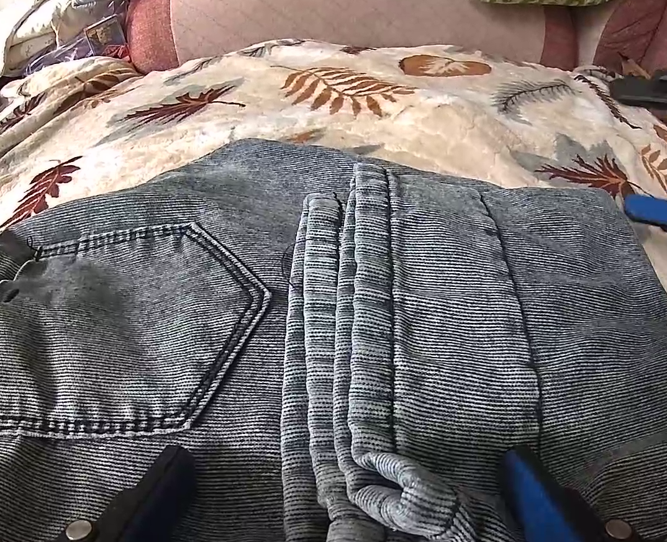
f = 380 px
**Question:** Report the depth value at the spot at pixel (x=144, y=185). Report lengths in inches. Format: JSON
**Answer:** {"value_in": 7.1}

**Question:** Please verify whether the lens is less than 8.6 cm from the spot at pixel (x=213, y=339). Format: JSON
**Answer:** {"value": false}

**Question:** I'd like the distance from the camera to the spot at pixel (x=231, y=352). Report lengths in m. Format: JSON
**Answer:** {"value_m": 0.128}

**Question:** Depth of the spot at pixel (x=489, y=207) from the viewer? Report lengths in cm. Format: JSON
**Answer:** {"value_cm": 17.4}

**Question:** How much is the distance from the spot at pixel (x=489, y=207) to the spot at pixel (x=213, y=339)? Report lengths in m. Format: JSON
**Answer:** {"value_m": 0.138}

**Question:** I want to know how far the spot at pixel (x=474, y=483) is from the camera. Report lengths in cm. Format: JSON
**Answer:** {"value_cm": 9.1}

